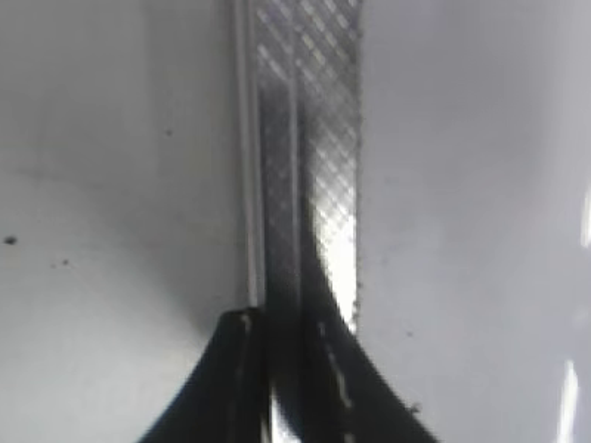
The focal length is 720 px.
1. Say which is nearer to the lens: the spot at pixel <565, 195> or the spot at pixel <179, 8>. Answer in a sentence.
Measured from the camera, the closer of the spot at pixel <565, 195> and the spot at pixel <179, 8> is the spot at pixel <179, 8>.
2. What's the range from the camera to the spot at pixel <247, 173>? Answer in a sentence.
The spot at pixel <247, 173> lies at roughly 11.4 cm from the camera.
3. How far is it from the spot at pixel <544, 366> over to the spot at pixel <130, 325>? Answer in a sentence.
The estimated distance from the spot at pixel <130, 325> to the spot at pixel <544, 366> is 7.7 cm.
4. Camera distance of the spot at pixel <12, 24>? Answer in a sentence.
In this image, the depth of the spot at pixel <12, 24> is roughly 9.7 cm.
